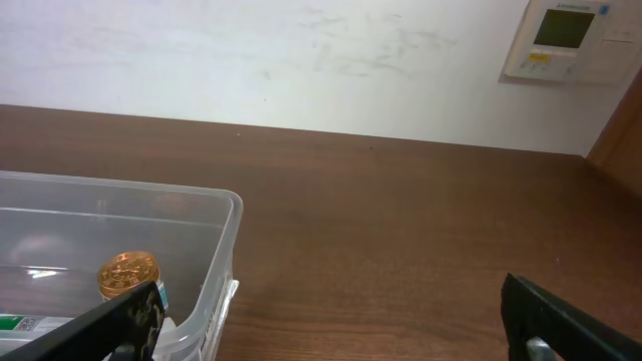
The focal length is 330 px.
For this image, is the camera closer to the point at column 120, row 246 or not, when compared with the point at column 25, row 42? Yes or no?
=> yes
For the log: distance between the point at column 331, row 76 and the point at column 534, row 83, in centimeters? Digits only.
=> 36.3
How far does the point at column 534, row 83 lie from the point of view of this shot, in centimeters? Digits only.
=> 57.7
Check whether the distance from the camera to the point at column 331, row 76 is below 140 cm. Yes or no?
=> yes
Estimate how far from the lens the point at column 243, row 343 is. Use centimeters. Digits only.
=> 25.9
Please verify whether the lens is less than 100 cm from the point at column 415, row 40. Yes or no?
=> yes
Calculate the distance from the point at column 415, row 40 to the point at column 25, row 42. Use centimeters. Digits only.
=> 65.2
